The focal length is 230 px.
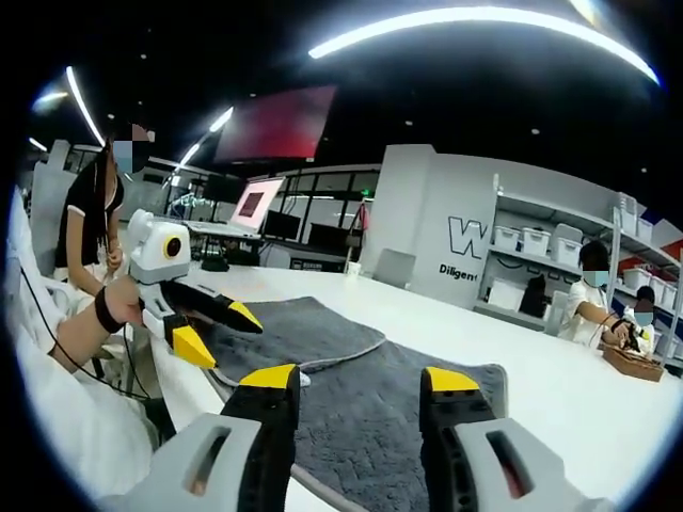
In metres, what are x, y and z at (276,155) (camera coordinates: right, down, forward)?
(-0.286, -0.414, 0.731)

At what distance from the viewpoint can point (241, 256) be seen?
259.4cm

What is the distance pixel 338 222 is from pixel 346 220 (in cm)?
16.7

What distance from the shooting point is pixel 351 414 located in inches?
7.77

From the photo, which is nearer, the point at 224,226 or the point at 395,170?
the point at 224,226

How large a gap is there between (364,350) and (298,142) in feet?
2.351

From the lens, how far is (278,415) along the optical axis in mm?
60

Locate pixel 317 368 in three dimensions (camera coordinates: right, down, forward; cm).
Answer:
(-4.8, 13.4, 27.3)

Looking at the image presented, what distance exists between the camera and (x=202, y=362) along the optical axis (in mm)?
149

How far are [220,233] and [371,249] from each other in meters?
2.488

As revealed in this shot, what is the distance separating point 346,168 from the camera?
4253 mm

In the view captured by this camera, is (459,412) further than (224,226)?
No

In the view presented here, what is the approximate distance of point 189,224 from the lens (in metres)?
0.660

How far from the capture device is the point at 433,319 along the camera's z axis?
705 mm

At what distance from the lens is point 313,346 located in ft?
1.081

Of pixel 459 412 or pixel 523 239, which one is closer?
pixel 459 412

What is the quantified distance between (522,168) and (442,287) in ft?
6.511

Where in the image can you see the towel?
[363, 411]
